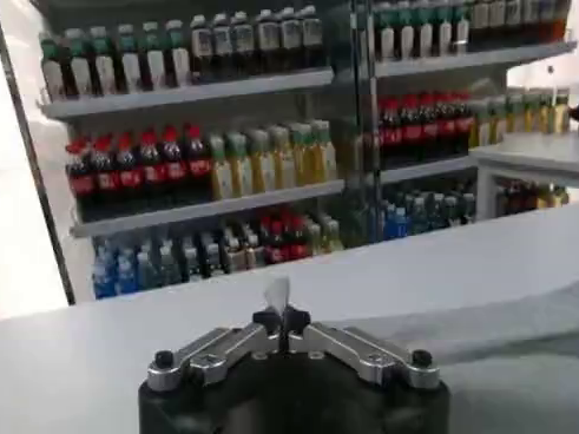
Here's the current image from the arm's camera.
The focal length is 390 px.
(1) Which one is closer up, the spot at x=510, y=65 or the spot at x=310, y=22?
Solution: the spot at x=310, y=22
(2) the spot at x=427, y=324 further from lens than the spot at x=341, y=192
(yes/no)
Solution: no
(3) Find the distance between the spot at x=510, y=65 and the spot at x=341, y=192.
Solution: about 1.10 m
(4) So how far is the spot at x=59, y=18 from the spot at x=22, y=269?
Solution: about 1.09 m
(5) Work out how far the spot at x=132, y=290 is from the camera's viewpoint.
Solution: about 1.21 m
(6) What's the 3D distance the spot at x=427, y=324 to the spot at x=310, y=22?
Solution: about 1.14 m
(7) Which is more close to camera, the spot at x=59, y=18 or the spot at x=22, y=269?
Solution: the spot at x=59, y=18
